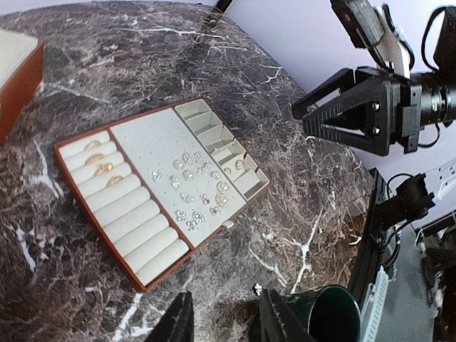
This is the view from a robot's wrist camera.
To close the horizontal gap between the dark green cup and the gripper by moving only the dark green cup, should it be shifted left or right? Answer: left
Which half of the picture would contain the part of the jewelry box at pixel (159, 178), right or left, after a flip that keeps the top and bottom edges where they are? Answer: right
